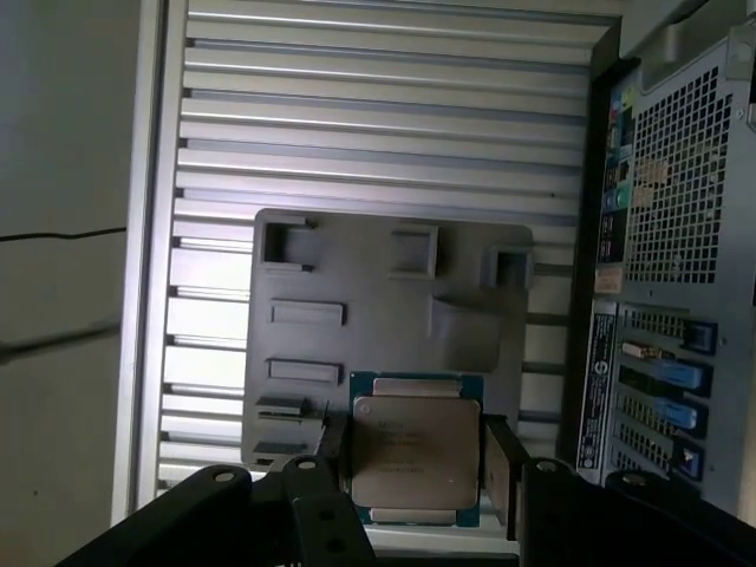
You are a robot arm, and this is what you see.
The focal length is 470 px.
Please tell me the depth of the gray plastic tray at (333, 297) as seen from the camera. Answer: Along the camera's viewing axis, the gray plastic tray at (333, 297) is 36.6cm out.
